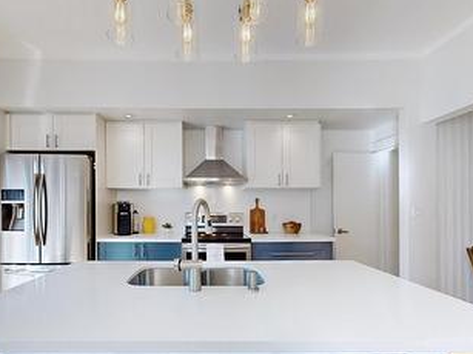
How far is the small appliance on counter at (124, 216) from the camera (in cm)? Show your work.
Edge pixels: (123, 201), (123, 235)
True size ≈ 38.8 cm
Apparent size = 235 - 201 = 34 px
Focal length ≈ 390 px
Distance from the camera = focal length · true size / apparent size = 390 · 38.8 / 34 = 445.1 cm
